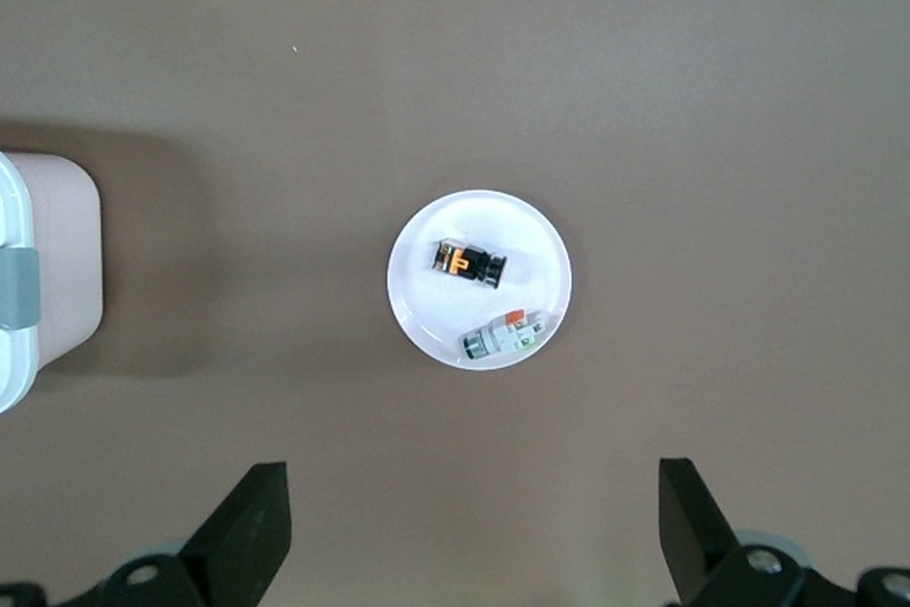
- What's the actual width across the pink plate (centimeters)? Just the number.
= 18.6
